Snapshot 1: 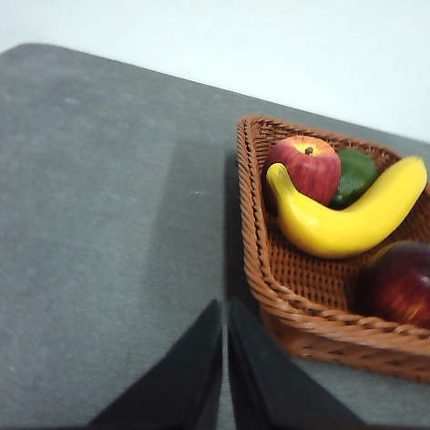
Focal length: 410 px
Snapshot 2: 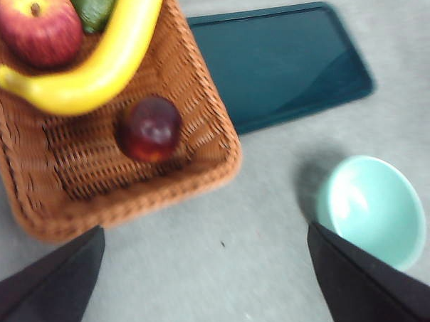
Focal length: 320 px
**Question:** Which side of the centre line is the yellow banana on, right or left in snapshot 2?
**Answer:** left

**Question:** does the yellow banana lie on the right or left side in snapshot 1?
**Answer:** right

